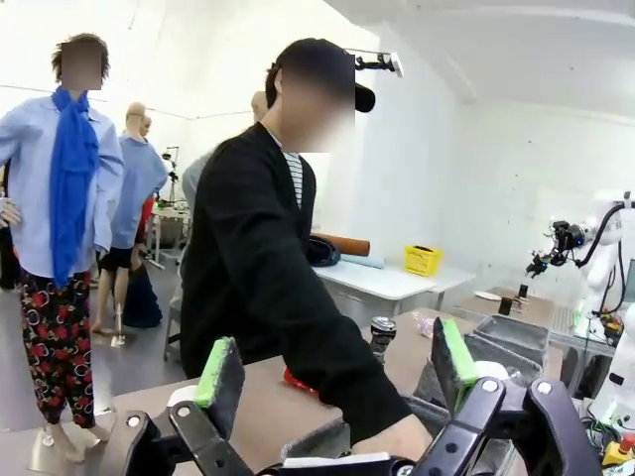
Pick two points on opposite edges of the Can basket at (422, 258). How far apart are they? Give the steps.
Real span ≈ 25.7 cm
Opposite edges: (405, 261), (440, 261)
Span in pixels = 440 − 405 = 35 px
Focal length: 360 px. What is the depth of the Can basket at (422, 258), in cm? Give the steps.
Distance from the camera = focal length × real span ÷ span in pixels = 360 × 25.7 ÷ 35 = 264.3 cm
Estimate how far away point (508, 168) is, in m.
2.852
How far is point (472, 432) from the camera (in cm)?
7.7
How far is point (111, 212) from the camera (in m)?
1.129
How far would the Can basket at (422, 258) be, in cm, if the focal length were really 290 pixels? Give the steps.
Distance from the camera = focal length × real span ÷ span in pixels = 290 × 25.7 ÷ 35 = 212.9 cm
